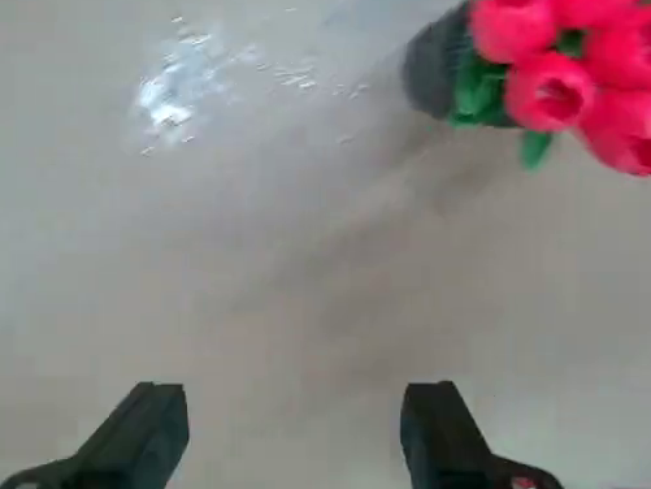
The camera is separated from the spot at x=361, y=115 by 51.2 centimeters.
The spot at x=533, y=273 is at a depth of 56.1 centimeters.
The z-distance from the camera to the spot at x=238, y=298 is 56.6 centimeters.
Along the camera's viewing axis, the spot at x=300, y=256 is 55.4 centimeters out.
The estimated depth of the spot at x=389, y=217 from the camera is 54.2 centimeters.
